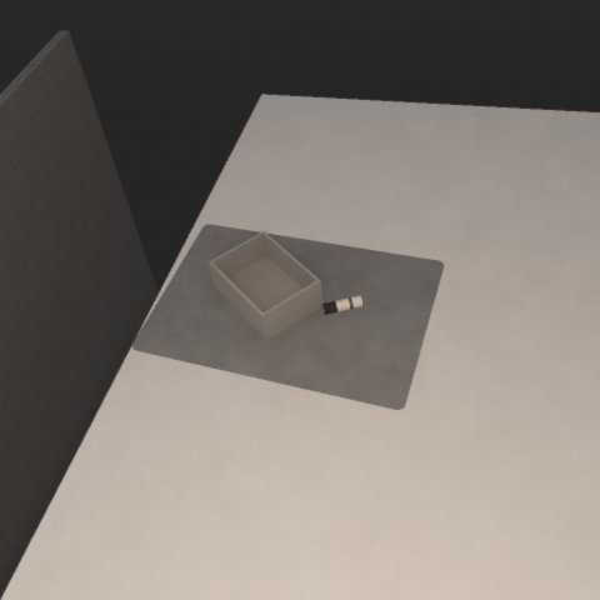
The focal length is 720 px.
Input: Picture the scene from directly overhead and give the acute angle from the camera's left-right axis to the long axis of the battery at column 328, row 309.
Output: 12 degrees
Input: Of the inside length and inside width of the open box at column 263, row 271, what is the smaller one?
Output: 3.2 inches
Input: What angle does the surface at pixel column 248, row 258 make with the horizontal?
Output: 89 degrees
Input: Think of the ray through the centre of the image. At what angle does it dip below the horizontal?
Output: 47 degrees
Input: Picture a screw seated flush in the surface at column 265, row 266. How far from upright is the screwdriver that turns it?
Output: 1 degree
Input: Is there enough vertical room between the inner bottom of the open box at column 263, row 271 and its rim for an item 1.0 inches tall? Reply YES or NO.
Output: YES
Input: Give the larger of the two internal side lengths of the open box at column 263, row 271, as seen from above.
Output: 4.6 inches
